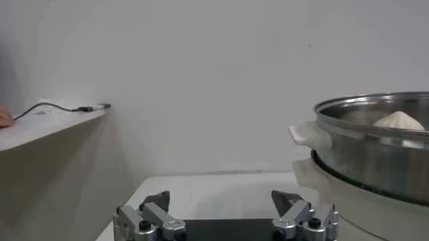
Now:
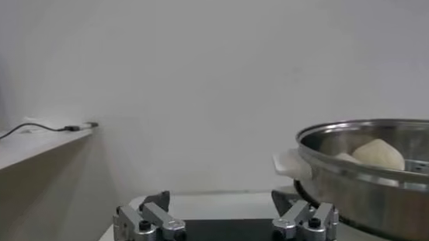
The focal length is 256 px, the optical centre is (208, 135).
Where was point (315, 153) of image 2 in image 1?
[335, 121]
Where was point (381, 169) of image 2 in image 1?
[407, 131]
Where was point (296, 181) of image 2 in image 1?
[314, 153]
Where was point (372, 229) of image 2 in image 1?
[395, 194]
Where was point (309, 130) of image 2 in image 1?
[327, 103]
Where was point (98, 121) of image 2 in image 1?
[110, 102]
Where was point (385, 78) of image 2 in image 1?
[404, 53]
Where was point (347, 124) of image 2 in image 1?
[366, 98]
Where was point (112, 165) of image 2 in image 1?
[125, 145]
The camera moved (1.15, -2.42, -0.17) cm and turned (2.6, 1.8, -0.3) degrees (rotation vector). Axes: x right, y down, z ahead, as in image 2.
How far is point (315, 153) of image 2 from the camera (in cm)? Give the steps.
Match in image 1: (335, 121)
Lens distortion: small
Corrected for the turn = (335, 121) rotated by (-2.6, -1.8, 0.3) degrees = (325, 133)
Shift in y = 133 - 153 = -20 px
Pixels from centre = 133 - 135 = -2 px
Depth = (focal length × move down - pixels from centre × move ahead) / shift = (256 × (-2.42) - (-2) × (-0.17)) / (-20) = (-619.52 - 0.34) / (-20) = -619.86 / (-20) = 31.0 cm
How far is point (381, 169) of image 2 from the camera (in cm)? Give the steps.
Match in image 1: (407, 131)
Lens distortion: small
Corrected for the turn = (407, 131) rotated by (-2.6, -1.8, 0.3) degrees = (394, 144)
Shift in y = 144 - 169 = -25 px
Pixels from centre = 144 - 135 = 9 px
Depth = (focal length × move down - pixels from centre × move ahead) / shift = (256 × (-2.42) - 9 × (-0.17)) / (-25) = (-619.52 - (-1.53)) / (-25) = -617.99 / (-25) = 24.7 cm
